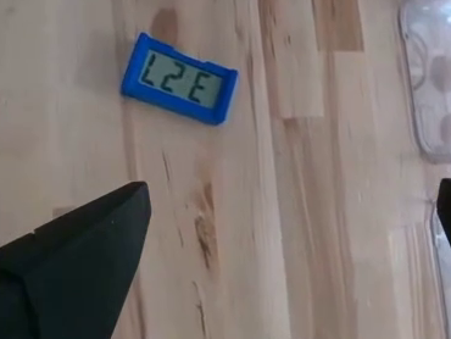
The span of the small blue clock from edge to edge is 33 millimeters.
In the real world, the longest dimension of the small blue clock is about 61 millimeters.
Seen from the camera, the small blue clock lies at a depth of 231 millimeters.
